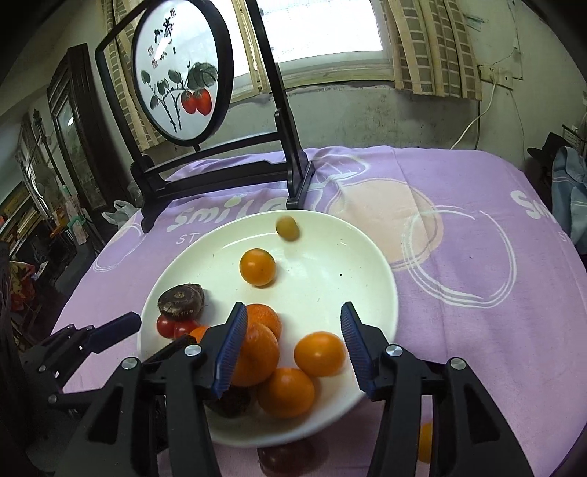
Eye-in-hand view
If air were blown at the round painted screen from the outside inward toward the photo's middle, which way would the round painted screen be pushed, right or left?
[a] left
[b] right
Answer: b
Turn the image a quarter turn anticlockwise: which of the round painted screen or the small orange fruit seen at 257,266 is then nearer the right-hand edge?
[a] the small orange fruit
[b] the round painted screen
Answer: a
